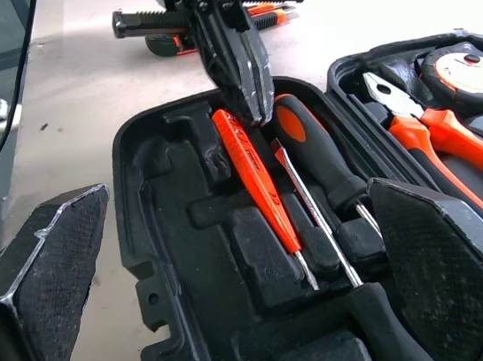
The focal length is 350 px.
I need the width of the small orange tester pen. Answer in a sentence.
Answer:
In reality, the small orange tester pen is 13 mm wide.
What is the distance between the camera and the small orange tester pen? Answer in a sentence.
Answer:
The estimated depth of the small orange tester pen from the camera is 190 mm.
